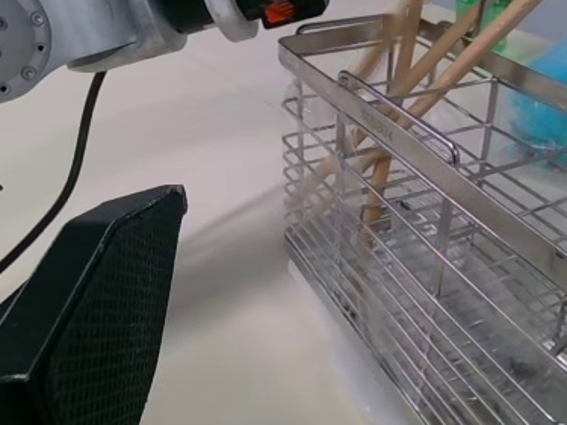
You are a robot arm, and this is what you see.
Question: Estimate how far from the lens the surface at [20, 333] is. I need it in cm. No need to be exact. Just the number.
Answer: 6

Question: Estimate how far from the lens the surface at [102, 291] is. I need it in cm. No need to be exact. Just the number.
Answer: 7

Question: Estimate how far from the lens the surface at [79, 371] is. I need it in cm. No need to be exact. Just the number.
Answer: 7

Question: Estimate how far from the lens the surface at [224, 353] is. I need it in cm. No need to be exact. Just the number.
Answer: 32

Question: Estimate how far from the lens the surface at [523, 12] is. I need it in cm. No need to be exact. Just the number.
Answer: 21

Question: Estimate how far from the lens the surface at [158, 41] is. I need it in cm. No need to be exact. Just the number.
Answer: 26

